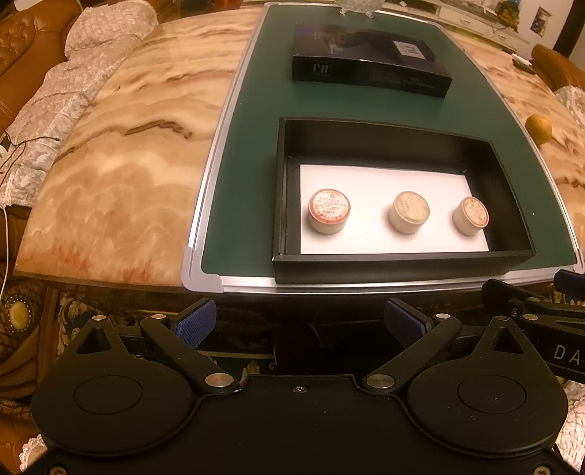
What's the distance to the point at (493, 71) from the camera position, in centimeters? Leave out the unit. 52.2
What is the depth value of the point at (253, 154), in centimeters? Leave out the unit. 31.6
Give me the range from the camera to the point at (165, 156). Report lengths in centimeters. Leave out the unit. 33.0
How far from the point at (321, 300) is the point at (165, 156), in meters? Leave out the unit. 0.275
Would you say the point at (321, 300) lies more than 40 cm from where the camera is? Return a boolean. false
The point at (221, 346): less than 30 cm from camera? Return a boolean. false
